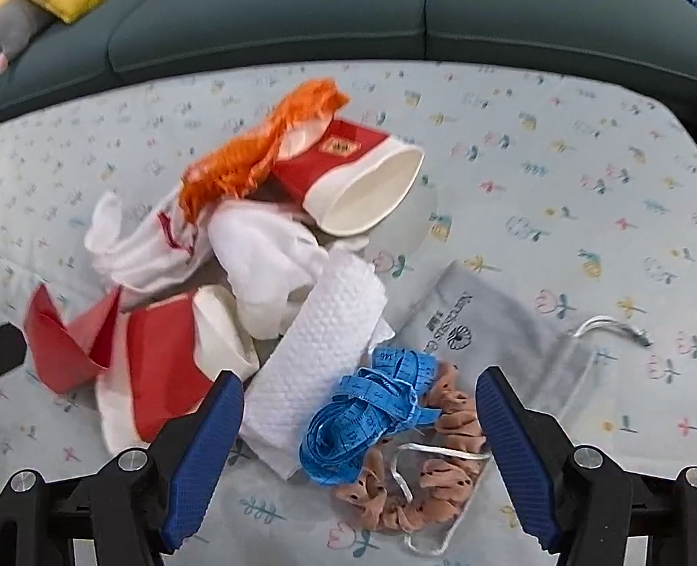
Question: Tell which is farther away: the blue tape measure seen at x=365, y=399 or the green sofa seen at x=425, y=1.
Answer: the green sofa

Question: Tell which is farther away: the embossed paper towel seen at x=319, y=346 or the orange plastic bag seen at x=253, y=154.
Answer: the orange plastic bag

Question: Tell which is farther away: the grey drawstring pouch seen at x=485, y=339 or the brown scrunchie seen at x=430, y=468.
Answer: the grey drawstring pouch

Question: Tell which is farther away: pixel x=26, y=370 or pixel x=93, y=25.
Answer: pixel x=93, y=25

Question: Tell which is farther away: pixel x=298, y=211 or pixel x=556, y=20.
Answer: pixel x=556, y=20

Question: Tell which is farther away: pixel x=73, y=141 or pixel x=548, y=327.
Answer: pixel x=73, y=141

